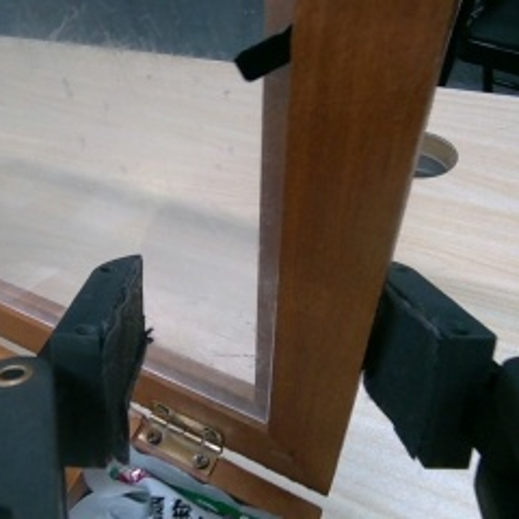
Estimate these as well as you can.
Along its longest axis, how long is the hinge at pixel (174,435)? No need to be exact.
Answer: 1 inch
